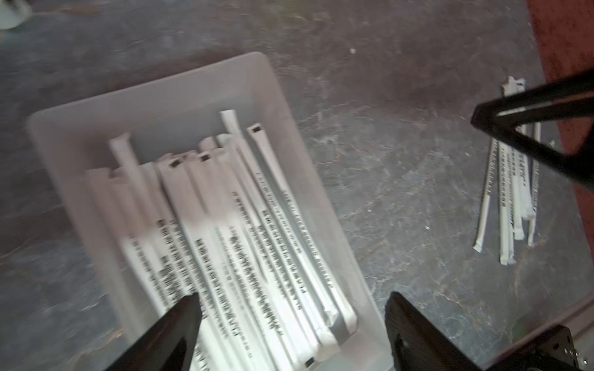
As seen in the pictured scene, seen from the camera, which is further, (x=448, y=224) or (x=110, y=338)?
(x=448, y=224)

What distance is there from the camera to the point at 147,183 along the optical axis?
19.7cm

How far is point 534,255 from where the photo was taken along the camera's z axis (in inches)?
15.14

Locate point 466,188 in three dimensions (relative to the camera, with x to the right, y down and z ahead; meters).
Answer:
(0.261, 0.004, 0.347)

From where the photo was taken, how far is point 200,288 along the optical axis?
20.1 centimetres

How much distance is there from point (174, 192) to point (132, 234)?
0.045 meters

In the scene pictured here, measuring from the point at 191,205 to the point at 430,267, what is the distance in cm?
31.0

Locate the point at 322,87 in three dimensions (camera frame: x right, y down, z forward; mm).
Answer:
(33, -117, 279)

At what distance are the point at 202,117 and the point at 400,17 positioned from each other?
1.098 ft

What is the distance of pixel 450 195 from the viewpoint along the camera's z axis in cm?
33.4

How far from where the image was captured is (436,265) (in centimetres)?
31.1

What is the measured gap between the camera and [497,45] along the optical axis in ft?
1.368

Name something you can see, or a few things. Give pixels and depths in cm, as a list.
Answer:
- storage box [169,96]: 19.5 cm

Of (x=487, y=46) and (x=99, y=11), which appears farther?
(x=487, y=46)

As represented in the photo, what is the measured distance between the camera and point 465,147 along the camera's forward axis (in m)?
0.357

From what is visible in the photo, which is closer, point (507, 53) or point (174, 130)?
point (174, 130)

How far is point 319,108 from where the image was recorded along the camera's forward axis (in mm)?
275

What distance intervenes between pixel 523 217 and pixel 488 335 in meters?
0.190
